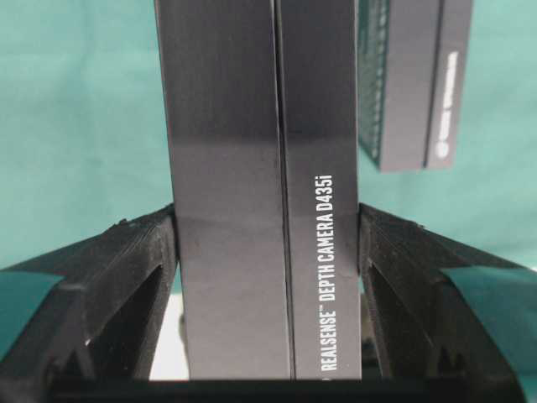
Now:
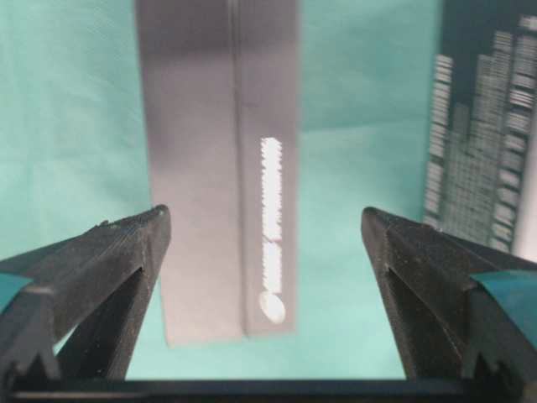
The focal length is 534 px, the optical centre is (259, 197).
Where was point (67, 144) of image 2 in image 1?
[109, 42]
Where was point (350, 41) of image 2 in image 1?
out of view
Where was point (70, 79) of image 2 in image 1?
out of view
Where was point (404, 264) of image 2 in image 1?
on the gripper
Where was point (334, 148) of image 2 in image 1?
hidden
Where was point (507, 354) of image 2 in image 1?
on the gripper
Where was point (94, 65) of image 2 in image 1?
out of view
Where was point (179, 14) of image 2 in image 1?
out of view
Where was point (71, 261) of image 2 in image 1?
on the gripper
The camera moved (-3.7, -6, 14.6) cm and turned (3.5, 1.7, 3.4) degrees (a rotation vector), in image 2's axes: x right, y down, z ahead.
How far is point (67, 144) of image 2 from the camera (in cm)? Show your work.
Same point in image 1: (109, 42)
Lens distortion: small
With the camera's turn undone = (109, 42) rotated by (-3.5, -1.7, -3.4) degrees = (86, 85)
Parallax in y = 85 - 144 = -59 px
Pixels from centre = 85 - 197 = -112 px
Depth = (focal length * move down - pixels from centre * move ahead) / parallax = (534 * (-6) - (-112) * 14.6) / (-59) = (-3204 - (-1635.2)) / (-59) = -1568.8 / (-59) = 26.6 cm
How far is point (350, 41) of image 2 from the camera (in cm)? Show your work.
Same point in image 1: out of view, so can't triangulate
Estimated depth ≈ 26.7 cm
